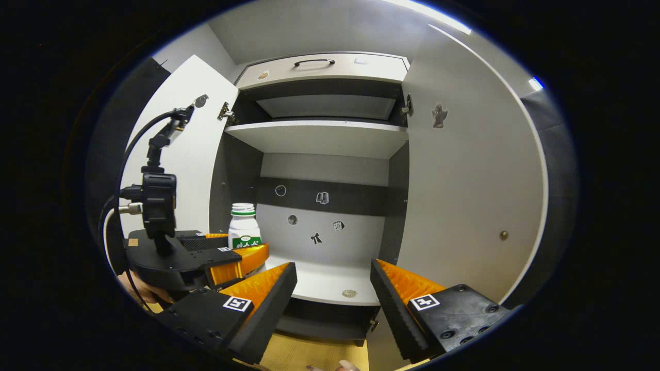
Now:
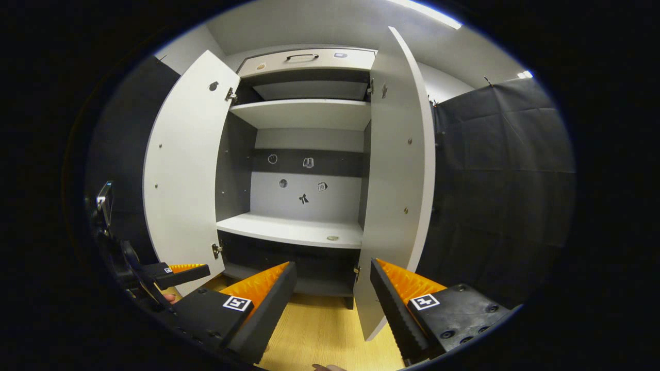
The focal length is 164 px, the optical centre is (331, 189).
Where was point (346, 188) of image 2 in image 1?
[366, 229]
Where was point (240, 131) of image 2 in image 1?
[241, 156]
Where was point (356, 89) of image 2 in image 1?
[380, 106]
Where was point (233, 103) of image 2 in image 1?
[229, 122]
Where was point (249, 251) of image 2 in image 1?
hidden
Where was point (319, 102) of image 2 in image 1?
[338, 125]
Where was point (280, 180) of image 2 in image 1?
[289, 216]
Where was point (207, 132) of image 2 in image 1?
[194, 161]
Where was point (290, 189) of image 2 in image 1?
[301, 227]
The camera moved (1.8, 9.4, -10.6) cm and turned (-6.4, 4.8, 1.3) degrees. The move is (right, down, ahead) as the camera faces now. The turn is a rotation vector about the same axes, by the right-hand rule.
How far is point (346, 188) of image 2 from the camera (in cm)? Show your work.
In image 1: (366, 229)
Lens distortion: too large to triangulate
Depth ~ 67.6 cm
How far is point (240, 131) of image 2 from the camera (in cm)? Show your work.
In image 1: (241, 156)
Lens distortion: too large to triangulate
Depth ~ 54.1 cm
